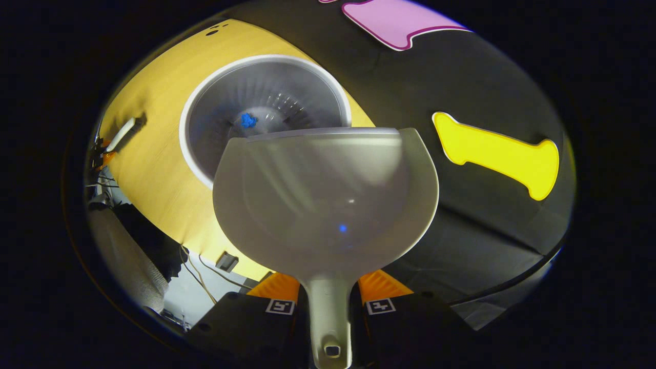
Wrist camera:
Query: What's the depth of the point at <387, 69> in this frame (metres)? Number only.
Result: 0.217
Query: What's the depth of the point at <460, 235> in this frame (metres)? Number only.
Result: 0.406
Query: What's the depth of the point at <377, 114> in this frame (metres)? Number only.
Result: 0.396
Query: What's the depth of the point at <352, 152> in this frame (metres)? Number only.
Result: 0.164
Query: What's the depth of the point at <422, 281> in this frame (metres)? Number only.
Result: 0.489
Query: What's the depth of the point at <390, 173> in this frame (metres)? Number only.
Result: 0.166
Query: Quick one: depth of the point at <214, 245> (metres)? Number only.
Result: 0.377
